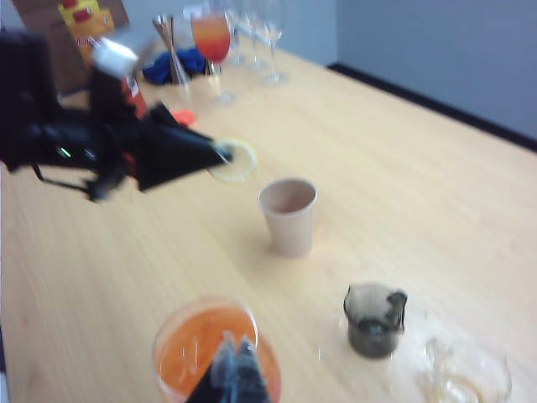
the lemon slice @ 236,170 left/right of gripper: Left.
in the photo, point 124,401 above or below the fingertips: Below.
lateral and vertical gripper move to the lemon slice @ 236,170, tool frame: Left: 3.0 cm; down: 7.7 cm.
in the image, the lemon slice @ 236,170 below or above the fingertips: Above.
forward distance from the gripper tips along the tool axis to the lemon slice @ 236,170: 24.9 cm.
